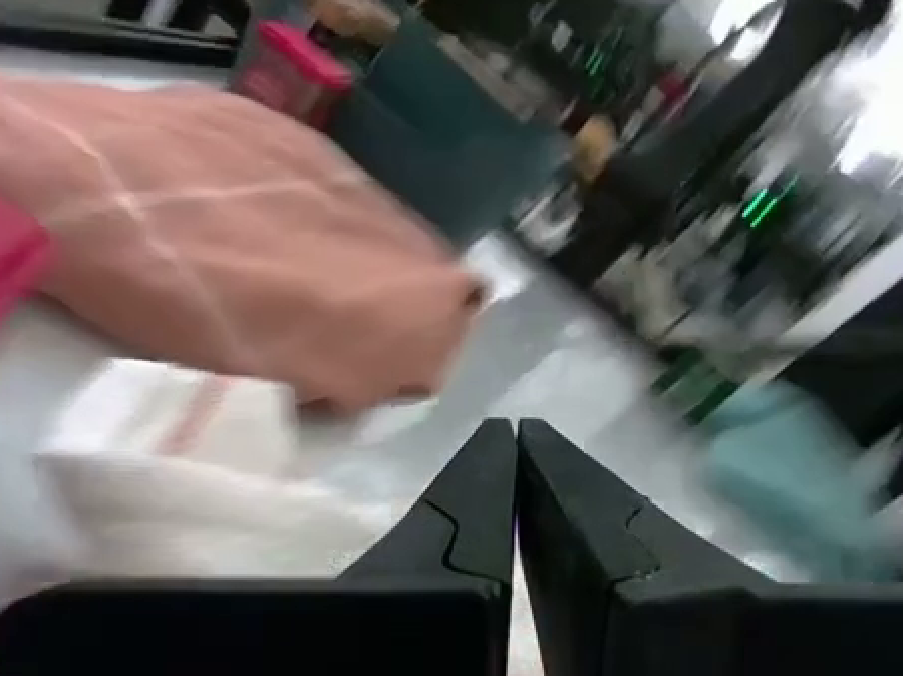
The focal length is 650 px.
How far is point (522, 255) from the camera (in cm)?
73.9
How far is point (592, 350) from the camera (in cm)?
65.5
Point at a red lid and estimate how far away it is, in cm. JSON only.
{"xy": [320, 65], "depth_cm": 44.5}
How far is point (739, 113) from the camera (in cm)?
66.0
